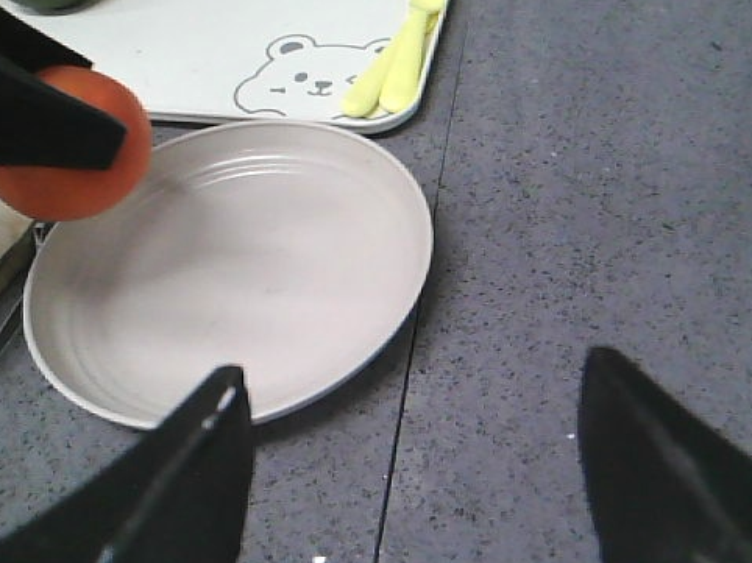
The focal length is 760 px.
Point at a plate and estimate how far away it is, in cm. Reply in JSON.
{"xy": [269, 244], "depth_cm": 40.6}
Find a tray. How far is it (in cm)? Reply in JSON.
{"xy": [255, 25], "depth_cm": 57.1}
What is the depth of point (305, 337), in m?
0.36
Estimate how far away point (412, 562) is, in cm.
28.3
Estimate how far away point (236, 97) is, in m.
0.51
